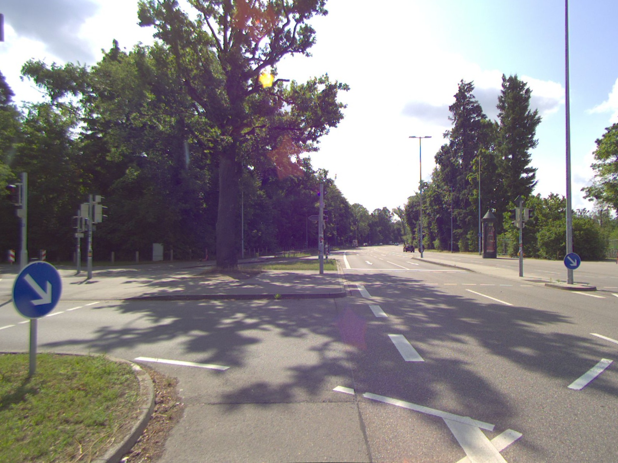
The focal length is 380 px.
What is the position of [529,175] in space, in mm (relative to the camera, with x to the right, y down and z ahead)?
(29713, -7281, 49478)

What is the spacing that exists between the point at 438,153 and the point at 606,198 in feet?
91.5

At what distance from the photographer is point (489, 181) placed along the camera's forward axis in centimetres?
5636

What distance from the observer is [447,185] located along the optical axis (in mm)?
69220

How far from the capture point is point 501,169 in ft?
171

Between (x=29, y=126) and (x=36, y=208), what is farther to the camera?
(x=29, y=126)

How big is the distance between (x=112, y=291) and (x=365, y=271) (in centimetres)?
1085

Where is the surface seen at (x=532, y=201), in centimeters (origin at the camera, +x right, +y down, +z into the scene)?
(2508, -317, 4127)

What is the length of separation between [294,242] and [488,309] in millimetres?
60794

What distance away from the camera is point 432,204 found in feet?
257

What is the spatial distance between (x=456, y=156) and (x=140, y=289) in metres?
71.0

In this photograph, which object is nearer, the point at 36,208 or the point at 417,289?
the point at 417,289

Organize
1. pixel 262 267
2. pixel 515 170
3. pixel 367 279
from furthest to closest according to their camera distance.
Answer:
pixel 515 170
pixel 262 267
pixel 367 279

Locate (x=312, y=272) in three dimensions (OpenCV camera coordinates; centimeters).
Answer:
(18, 179, 1703)

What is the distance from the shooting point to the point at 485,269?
19.7m

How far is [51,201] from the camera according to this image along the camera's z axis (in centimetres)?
3232

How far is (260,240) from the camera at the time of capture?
48.5 meters

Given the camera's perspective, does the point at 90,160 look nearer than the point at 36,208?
No

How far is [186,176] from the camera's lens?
27532mm

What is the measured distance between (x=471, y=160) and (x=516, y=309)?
55000 millimetres

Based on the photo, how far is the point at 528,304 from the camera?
8.80 metres

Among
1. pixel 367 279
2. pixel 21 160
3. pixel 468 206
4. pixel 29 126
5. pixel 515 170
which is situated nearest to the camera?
pixel 367 279

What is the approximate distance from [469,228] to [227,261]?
5160cm
